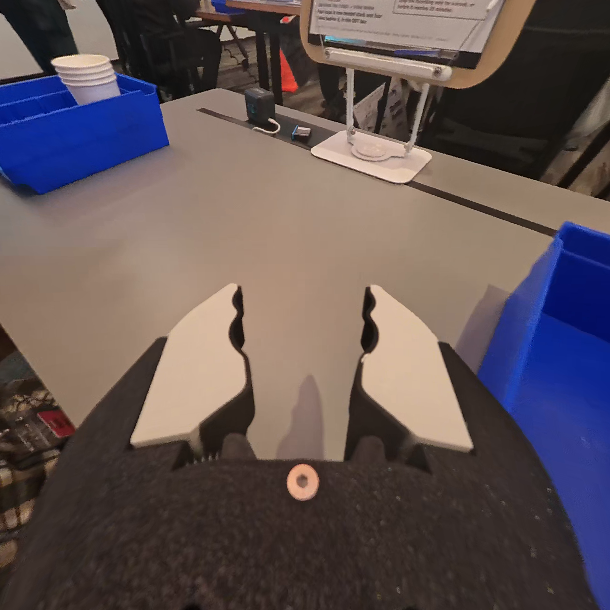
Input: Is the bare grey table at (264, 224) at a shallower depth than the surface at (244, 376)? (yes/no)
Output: no
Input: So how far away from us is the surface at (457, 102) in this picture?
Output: 1005 millimetres
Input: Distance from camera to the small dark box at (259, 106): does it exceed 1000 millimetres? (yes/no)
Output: no
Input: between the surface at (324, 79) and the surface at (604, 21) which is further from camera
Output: the surface at (324, 79)
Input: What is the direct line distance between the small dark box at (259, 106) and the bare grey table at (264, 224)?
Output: 404 millimetres
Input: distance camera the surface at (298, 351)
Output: 275 millimetres
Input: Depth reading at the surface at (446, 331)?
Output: 293 millimetres
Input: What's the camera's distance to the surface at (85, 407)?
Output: 237 millimetres
